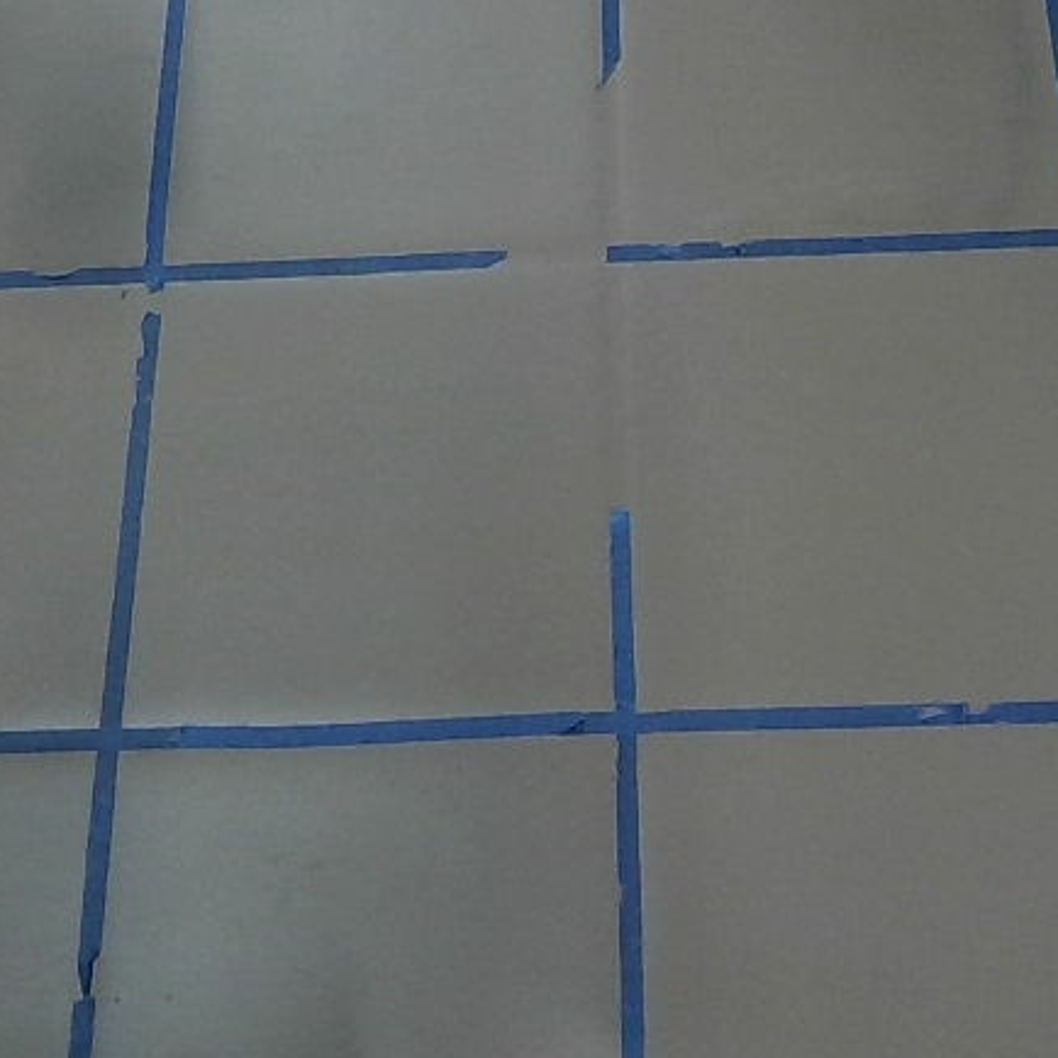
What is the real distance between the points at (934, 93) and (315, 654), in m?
0.43
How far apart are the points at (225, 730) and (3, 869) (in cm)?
11.4
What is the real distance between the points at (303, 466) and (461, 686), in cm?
13.5
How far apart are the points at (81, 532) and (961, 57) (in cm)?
52.0
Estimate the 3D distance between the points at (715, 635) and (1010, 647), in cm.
13.7
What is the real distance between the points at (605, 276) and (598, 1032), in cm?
35.6
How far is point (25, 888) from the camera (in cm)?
76.9
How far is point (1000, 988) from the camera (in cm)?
73.3
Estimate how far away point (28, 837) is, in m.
0.78
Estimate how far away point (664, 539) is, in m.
0.82
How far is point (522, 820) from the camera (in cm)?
76.8
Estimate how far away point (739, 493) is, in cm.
83.0
